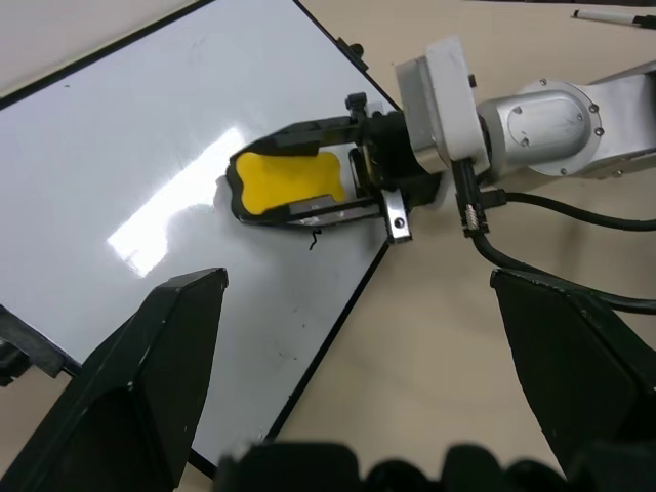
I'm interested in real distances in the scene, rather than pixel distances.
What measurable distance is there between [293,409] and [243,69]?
0.692 feet

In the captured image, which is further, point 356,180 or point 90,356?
point 356,180

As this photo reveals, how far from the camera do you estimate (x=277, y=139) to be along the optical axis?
216mm

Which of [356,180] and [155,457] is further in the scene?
[356,180]

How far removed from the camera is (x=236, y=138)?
0.793ft

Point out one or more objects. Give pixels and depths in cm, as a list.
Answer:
- matte yellow eraser (285, 181): 22.6 cm

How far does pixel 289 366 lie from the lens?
0.724 ft

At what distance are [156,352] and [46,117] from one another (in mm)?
191

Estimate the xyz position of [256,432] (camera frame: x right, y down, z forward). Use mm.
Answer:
(-36, 94, 205)

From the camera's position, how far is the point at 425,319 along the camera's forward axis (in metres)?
0.250

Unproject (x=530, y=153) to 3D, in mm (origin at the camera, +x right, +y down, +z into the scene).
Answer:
(101, -47, 201)

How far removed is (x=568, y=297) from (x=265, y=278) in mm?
169

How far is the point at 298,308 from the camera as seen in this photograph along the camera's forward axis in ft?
0.757

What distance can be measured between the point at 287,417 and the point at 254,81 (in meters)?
0.205

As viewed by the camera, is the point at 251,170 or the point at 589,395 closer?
the point at 589,395

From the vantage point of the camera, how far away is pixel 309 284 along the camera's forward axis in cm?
23.7

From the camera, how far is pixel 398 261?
0.910 feet

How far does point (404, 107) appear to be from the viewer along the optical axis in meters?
0.185
